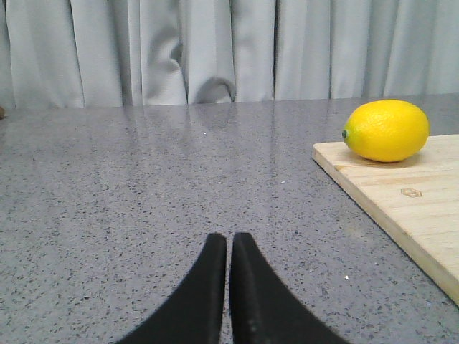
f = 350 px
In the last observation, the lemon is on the right.
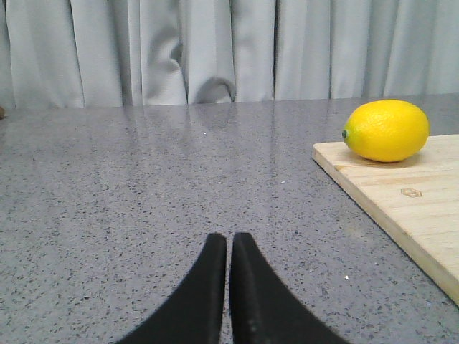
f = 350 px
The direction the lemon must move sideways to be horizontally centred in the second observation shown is left.
